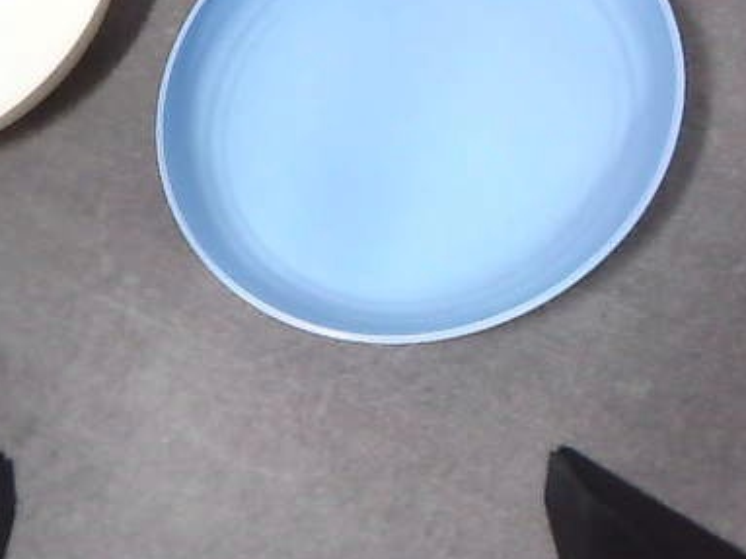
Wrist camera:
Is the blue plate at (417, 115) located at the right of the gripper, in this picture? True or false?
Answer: True
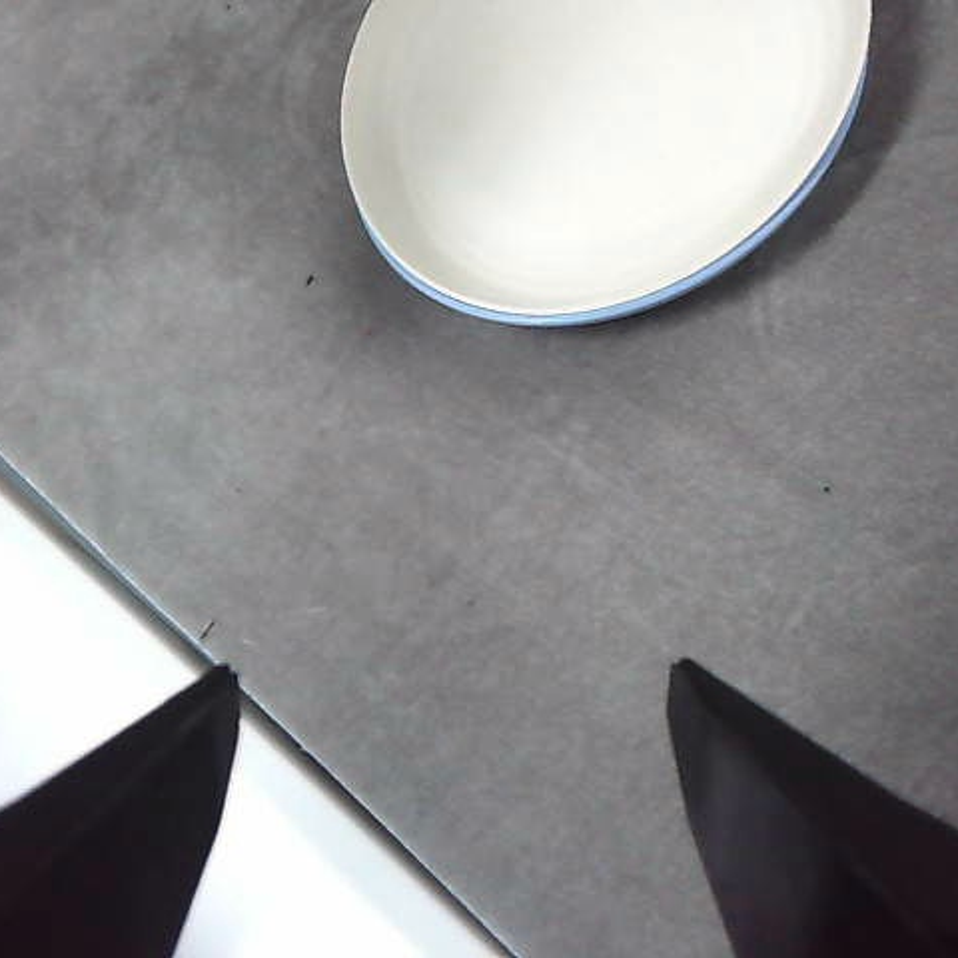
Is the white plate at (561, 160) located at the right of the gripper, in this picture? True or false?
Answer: True
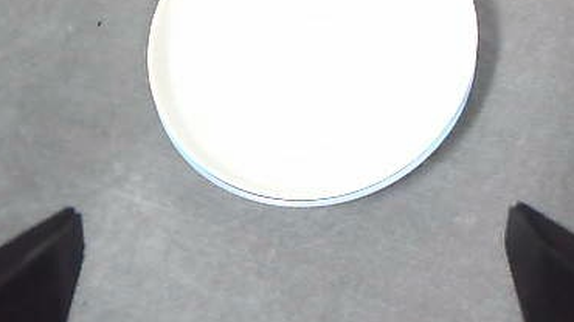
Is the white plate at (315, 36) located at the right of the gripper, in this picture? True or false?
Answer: True
